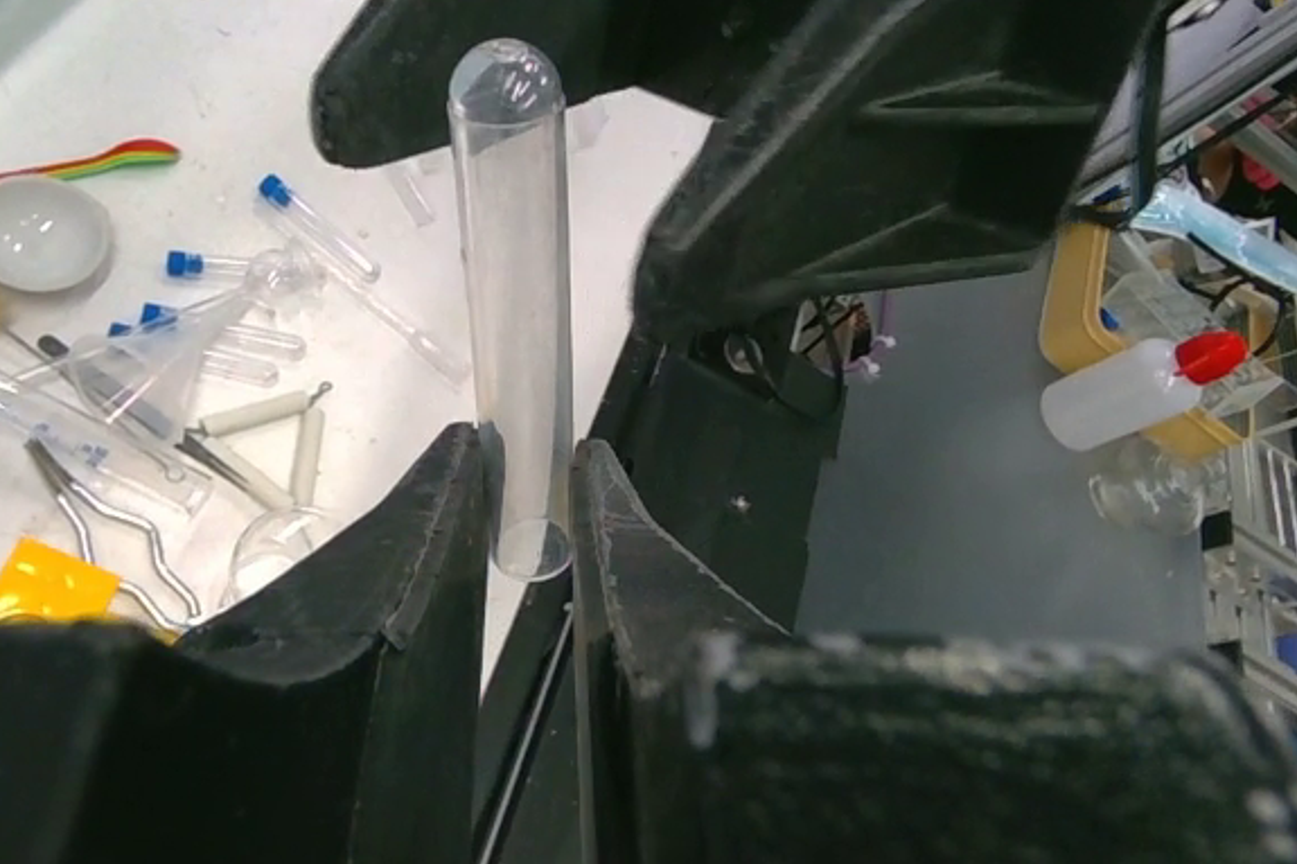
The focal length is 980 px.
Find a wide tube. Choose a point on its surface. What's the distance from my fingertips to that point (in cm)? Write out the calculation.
Where the fingertips would meet: at (531, 455), depth ≈ 14.9 cm
Wide tube: at (508, 93), depth ≈ 9.7 cm
Forward = object depth - fingertip depth = 9.7 - 14.9 = -5.2 cm
Right of the fingertips ≈ -0.1 cm
Down from the fingertips ≈ -4.2 cm
Straight-line distance = √(forward² + right² + down²) = √((-5.2)² + (-0.1)² + (-4.2)²) = 6.7 cm
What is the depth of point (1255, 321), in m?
0.908
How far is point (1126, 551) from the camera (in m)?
0.768
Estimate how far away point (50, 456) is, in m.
0.449
